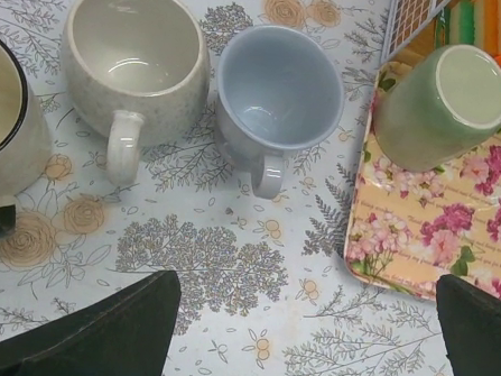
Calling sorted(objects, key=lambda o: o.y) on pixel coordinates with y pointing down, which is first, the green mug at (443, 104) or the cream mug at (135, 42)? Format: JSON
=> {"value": "the cream mug"}
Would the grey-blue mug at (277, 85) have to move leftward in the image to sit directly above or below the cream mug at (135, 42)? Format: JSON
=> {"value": "yes"}
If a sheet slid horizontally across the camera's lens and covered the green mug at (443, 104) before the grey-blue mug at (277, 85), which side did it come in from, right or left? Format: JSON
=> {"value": "right"}
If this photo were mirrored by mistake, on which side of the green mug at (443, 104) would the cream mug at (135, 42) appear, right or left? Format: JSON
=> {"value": "right"}
